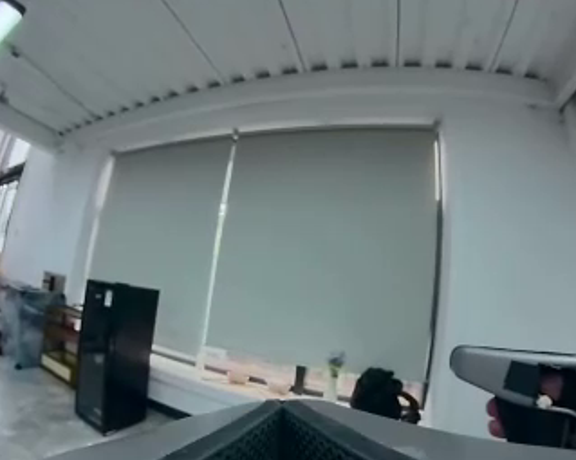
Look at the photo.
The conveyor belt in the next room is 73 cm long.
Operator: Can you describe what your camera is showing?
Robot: A room with white walls and a ribbed ceiling, where large blinds cover most of a wide window, a tall black cabinet stands on the left, a few items sit along the sill, and part of a hand holding a grey device shows at the right.
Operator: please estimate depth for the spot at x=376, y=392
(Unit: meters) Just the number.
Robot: 1.41
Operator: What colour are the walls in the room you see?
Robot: White
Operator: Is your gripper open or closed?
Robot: I can't tell for sure
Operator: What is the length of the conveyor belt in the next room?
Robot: 73 cm
